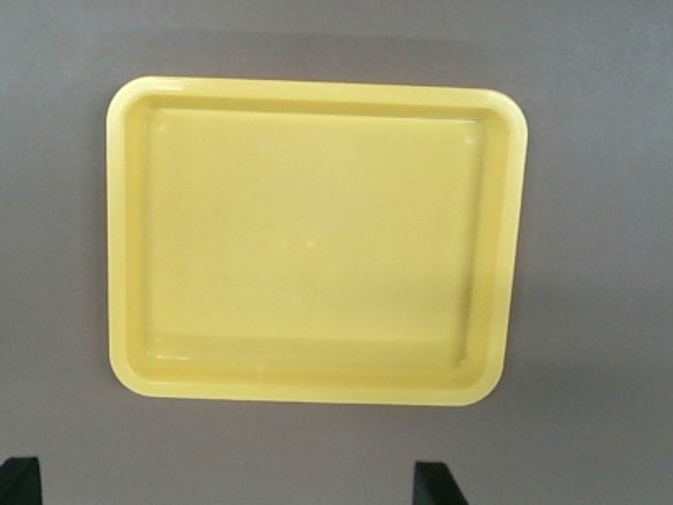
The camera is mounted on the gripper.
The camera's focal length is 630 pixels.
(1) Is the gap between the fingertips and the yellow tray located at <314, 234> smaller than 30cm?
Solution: No.
